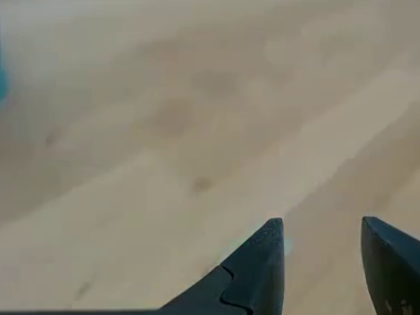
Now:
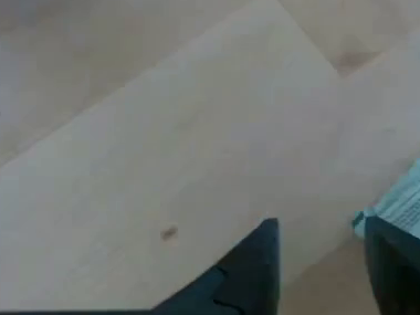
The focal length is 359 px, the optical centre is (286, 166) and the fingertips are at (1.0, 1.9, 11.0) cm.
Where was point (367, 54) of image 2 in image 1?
[211, 182]
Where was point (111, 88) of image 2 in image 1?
[45, 201]
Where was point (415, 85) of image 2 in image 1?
[238, 196]
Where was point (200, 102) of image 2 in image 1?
[108, 209]
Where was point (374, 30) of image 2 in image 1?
[214, 169]
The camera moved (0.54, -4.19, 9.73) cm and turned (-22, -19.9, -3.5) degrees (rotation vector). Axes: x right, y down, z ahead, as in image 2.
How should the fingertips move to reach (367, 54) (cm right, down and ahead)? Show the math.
Match in image 1: (211, 182)
Lens distortion: small
Corrected for the turn = (211, 182) rotated by (22, 19.9, 3.5) degrees = (342, 38)
Disparity in x = 342 - 367 = -25 px
Pixels from centre = 342 - 286 = 56 px
Depth = (focal length * move right - pixels from centre * move ahead) / disparity = (359 * 0.54 - 56 * 9.73) / (-25) = (193.86 - 544.88) / (-25) = -351.02 / (-25) = 14.0 cm
Right of the camera = (x - centre x) * depth / focal length = (367 - 286) * 14.0 / 359 = 3.2 cm
Down from the camera = (y - centre y) * depth / focal length = (54 - 166) * 14.0 / 359 = -4.4 cm
From the fingertips = (right, down, depth) - fingertips = (3.2, -4.4, 14.0) - (1.0, 1.9, 11.0) = (2.2, -6.3, 3.0) cm
Between the fingers? no
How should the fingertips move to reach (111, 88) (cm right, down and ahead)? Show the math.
Match in image 1: (45, 201)
Lens distortion: small
Corrected for the turn = (45, 201) rotated by (22, 19.9, 3.5) degrees = (194, 54)
Disparity in x = 194 - 111 = 83 px
Pixels from centre = 194 - 286 = -92 px
Depth = (focal length * move right - pixels from centre * move ahead) / disparity = (359 * 0.54 - (-92) * 9.73) / 83 = (193.86 - (-895.16)) / 83 = 1089.02 / 83 = 13.1 cm
Right of the camera = (x - centre x) * depth / focal length = (111 - 286) * 13.1 / 359 = -6.4 cm
Down from the camera = (y - centre y) * depth / focal length = (88 - 166) * 13.1 / 359 = -2.8 cm
From the fingertips = (right, down, depth) - fingertips = (-6.4, -2.8, 13.1) - (1.0, 1.9, 11.0) = (-7.4, -4.7, 2.1) cm
Between the fingers? no
